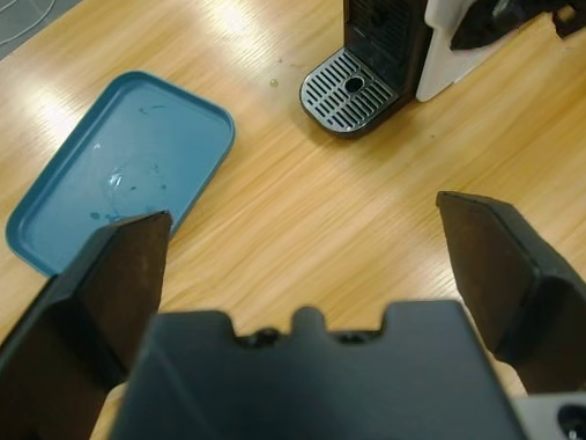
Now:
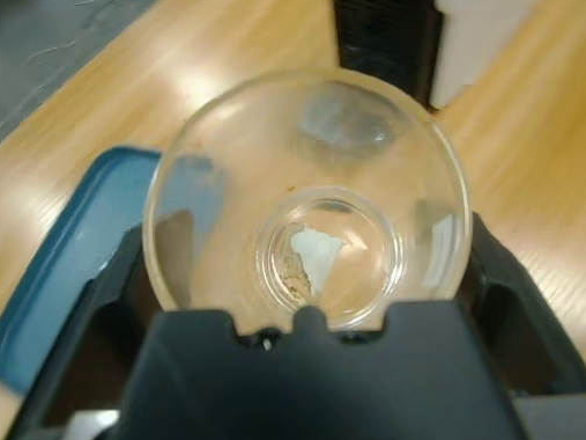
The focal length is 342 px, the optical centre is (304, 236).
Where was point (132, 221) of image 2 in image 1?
[146, 143]
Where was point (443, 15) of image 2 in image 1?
[432, 28]
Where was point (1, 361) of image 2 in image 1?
[18, 239]
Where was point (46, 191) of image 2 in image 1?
[67, 98]
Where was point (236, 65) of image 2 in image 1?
[256, 13]
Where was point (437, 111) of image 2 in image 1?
[420, 104]
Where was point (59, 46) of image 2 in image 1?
out of view
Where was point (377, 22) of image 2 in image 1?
[380, 16]
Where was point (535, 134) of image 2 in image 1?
[492, 141]
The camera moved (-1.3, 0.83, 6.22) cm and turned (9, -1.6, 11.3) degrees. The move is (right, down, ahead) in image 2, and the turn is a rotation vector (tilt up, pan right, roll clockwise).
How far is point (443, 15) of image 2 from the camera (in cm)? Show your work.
Same point in image 1: (432, 28)
Lens distortion: small
With the camera's turn undone = (432, 28) rotated by (-9, 1.6, -11.3) degrees = (397, 74)
Parallax in y = 74 - 15 = 59 px
Pixels from centre = 74 - 236 = -162 px
Depth = (focal length * move down - pixels from centre * move ahead) / parallax = (342 * 0.83 - (-162) * 6.22) / 59 = (283.86 - (-1007.64)) / 59 = 1291.5 / 59 = 21.9 cm
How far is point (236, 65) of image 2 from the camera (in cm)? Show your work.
Same point in image 1: (256, 13)
Lens distortion: small
With the camera's turn undone = (256, 13) rotated by (-9, 1.6, -11.3) degrees = (235, 95)
Parallax in y = 95 - 65 = 30 px
Pixels from centre = 95 - 236 = -141 px
Depth = (focal length * move down - pixels from centre * move ahead) / parallax = (342 * 0.83 - (-141) * 6.22) / 30 = (283.86 - (-877.02)) / 30 = 1160.88 / 30 = 38.7 cm
